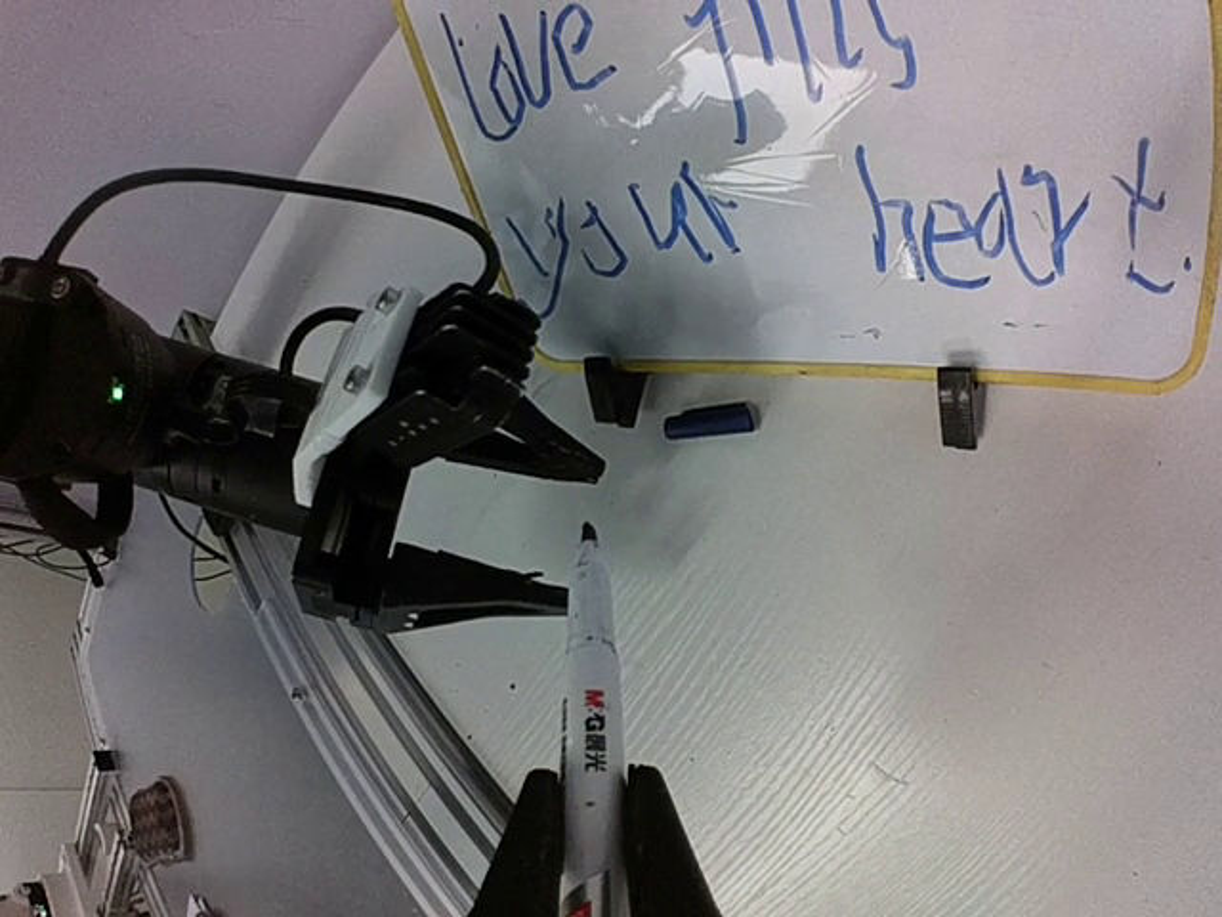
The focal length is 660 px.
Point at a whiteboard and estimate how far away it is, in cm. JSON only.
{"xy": [770, 186], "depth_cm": 21.1}
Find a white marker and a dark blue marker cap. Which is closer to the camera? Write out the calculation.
White marker: pixel (596, 889), depth: about 7.4 cm
Dark blue marker cap: pixel (722, 419), depth: about 28.9 cm
Comparison: 7.4 < 28.9
Closer: white marker
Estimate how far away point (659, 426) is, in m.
0.315
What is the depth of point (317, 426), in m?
0.171
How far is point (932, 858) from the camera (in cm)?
20.6
